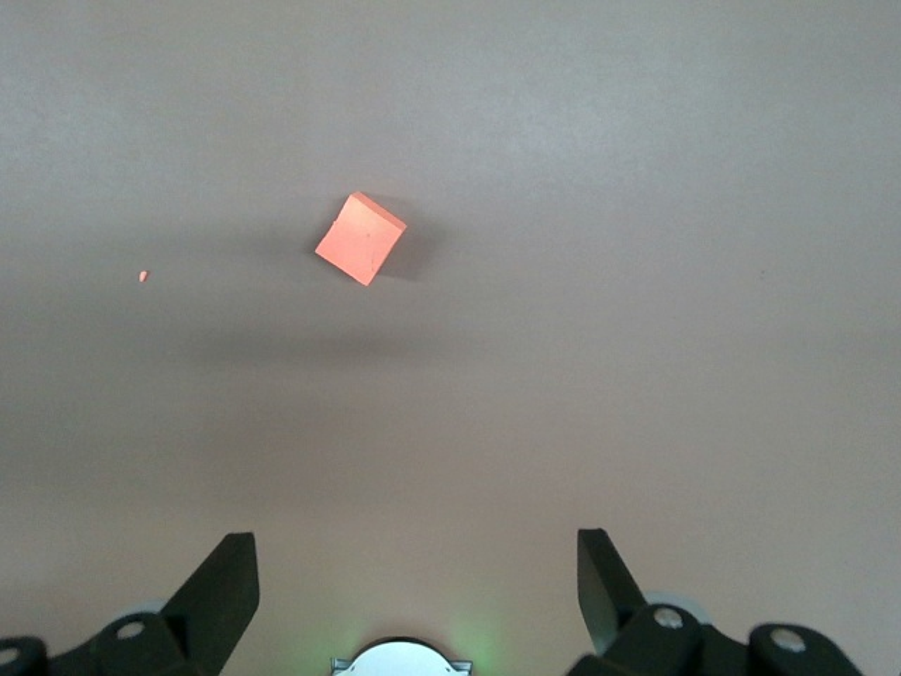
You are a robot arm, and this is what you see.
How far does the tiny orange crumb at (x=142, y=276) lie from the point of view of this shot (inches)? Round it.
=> 23 in or so.
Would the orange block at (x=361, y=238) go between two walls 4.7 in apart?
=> yes
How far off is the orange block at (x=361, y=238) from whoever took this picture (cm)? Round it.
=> I'd say 51 cm.
